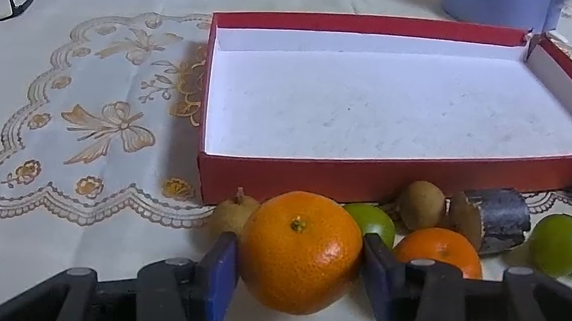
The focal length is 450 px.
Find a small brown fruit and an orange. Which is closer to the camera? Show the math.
Small brown fruit: at (423, 201), depth ≈ 22.5 cm
Orange: at (299, 247), depth ≈ 13.1 cm
Compare the depths: 13.1 < 22.5
Closer: orange
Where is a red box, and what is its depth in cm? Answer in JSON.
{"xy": [346, 108], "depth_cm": 32.4}
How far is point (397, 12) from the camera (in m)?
0.504
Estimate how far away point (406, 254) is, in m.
0.184
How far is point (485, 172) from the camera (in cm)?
24.1
